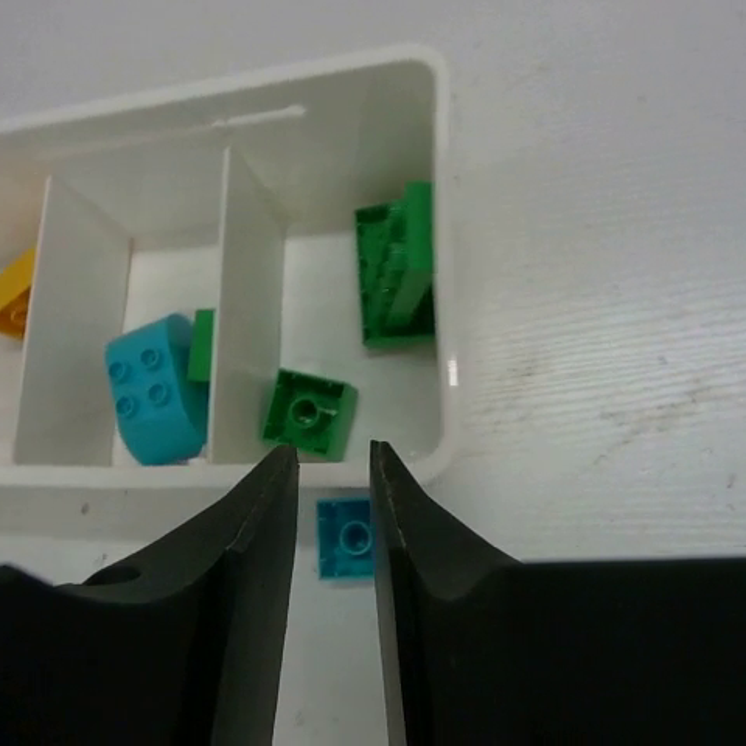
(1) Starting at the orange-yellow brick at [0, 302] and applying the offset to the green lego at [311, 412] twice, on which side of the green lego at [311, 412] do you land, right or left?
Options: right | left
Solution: right
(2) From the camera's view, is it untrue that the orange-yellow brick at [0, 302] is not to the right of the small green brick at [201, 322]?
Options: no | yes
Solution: no
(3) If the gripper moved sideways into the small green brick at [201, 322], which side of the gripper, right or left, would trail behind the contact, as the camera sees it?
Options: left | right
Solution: right
